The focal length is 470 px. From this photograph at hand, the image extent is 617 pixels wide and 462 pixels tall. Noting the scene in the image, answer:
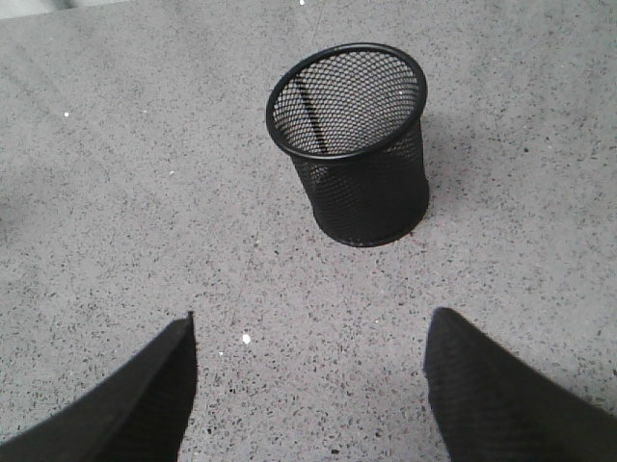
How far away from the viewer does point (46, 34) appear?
599mm

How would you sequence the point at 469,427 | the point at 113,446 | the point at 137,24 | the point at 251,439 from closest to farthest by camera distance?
the point at 113,446 → the point at 469,427 → the point at 251,439 → the point at 137,24

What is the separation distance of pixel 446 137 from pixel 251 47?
23.2 cm

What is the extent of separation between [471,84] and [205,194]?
0.225 m

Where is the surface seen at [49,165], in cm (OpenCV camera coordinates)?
(-24.6, -5.3, 44.6)

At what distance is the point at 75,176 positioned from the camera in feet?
1.403

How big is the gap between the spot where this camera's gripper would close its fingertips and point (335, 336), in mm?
170

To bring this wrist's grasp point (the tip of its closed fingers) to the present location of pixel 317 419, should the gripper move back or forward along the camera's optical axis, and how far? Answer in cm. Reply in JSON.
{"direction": "forward", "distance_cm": 14.2}

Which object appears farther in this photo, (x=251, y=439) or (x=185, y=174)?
(x=185, y=174)

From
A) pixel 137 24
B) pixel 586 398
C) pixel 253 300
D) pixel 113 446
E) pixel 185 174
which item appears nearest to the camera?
pixel 113 446

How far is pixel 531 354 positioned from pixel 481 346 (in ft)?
0.603

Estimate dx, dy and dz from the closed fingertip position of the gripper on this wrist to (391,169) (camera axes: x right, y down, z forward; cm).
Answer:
(4.2, -5.9, 13.6)

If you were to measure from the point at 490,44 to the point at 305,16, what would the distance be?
0.188 meters

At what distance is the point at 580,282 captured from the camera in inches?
10.37

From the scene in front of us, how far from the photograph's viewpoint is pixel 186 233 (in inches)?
14.05

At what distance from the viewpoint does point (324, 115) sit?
0.313 metres

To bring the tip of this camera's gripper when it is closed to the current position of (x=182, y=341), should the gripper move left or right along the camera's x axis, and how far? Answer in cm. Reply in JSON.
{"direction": "left", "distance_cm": 2.8}

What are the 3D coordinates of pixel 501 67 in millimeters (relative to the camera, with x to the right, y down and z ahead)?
(147, -119, 369)

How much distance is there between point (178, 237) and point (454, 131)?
21.9 cm

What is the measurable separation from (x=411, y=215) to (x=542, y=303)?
0.292 ft

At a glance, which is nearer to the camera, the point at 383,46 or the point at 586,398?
the point at 586,398

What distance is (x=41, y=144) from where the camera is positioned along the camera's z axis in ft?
1.534

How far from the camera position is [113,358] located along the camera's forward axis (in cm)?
31.3

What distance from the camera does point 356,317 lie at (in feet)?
0.937

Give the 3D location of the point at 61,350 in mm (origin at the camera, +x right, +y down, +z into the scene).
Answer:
(-172, 89, 326)

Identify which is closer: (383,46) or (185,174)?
(383,46)

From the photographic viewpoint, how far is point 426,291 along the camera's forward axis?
0.930ft
